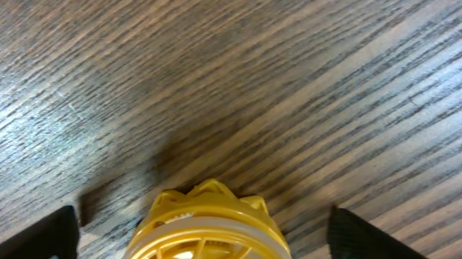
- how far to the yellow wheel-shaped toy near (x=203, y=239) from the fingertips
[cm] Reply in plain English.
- The yellow wheel-shaped toy near (x=203, y=239) lies roughly 2.3cm from the fingertips.
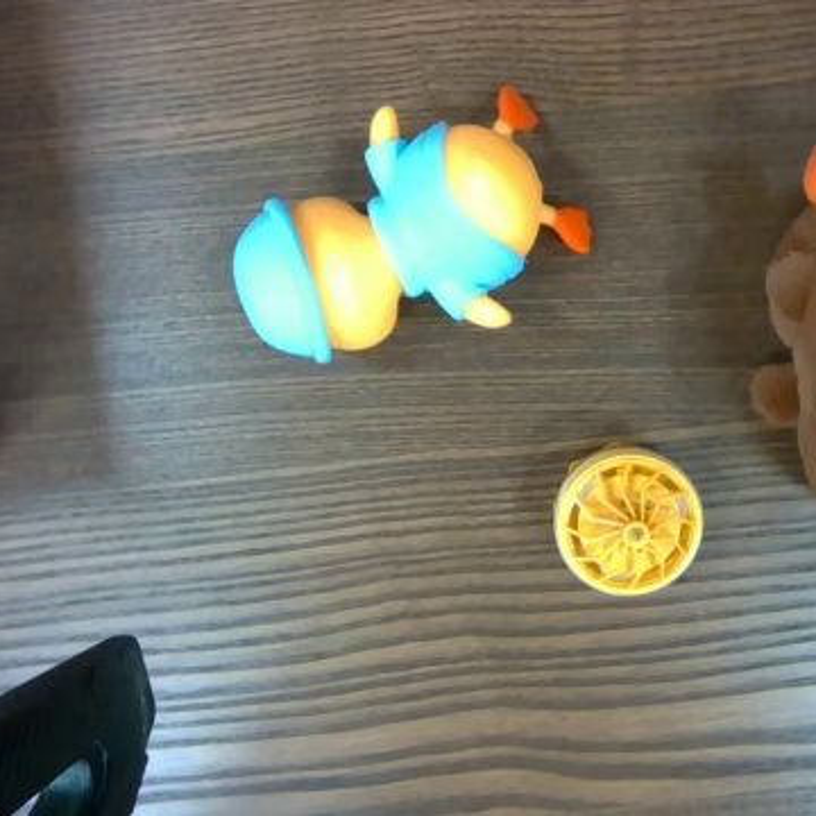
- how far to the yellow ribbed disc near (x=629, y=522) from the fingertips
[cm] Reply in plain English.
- The yellow ribbed disc near (x=629, y=522) lies roughly 16.0cm from the fingertips.
